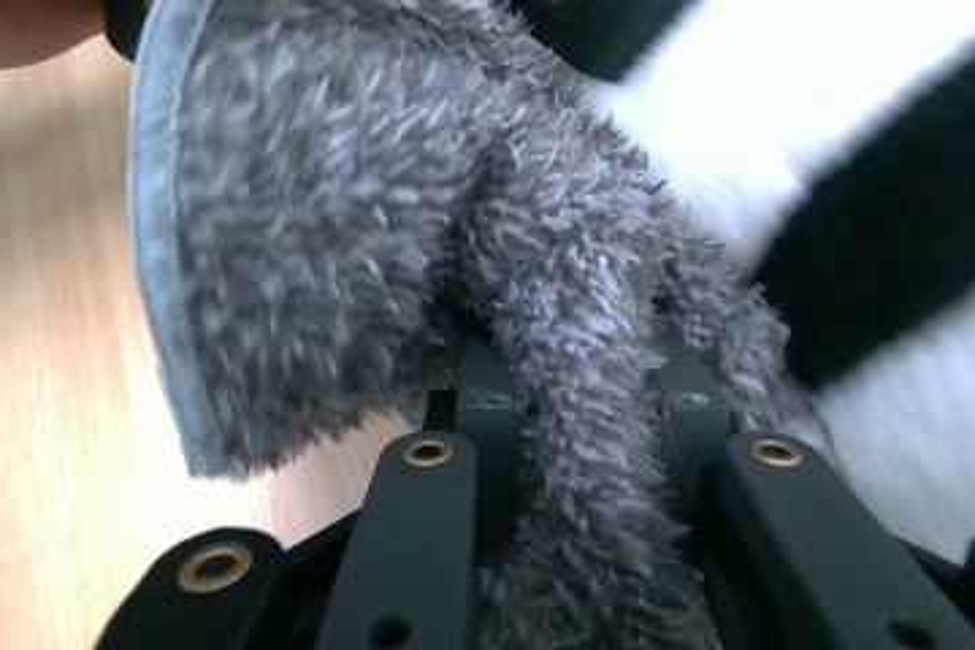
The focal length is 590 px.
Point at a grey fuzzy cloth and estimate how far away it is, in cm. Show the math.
Pixel: (385, 193)
Edges: (153, 325), (781, 325)
Size in the image = 781 − 153 = 628 px
Actual size ≈ 9.6 cm
Depth = focal length × actual size / size in the image = 590 × 9.6 / 628 = 9.0 cm
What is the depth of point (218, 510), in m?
0.17
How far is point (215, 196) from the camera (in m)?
0.08
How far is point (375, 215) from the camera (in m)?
0.09
